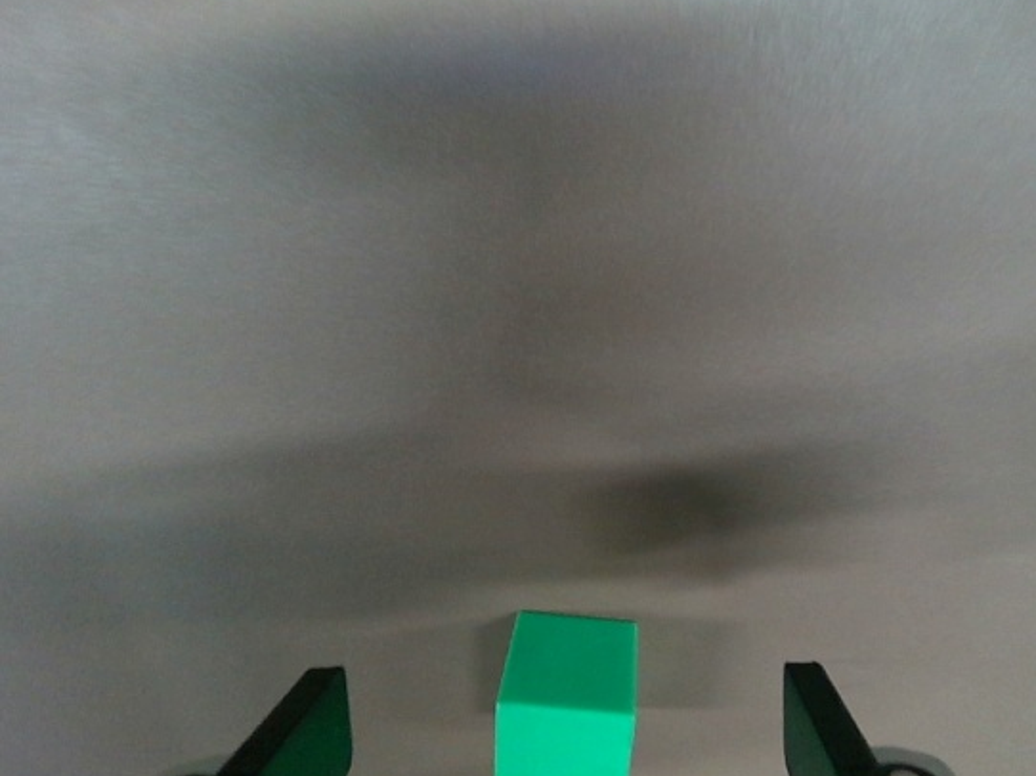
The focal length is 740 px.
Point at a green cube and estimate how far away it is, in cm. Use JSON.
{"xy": [566, 700], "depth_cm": 19.8}
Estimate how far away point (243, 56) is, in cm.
16.1
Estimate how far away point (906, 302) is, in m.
0.179
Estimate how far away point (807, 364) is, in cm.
18.6
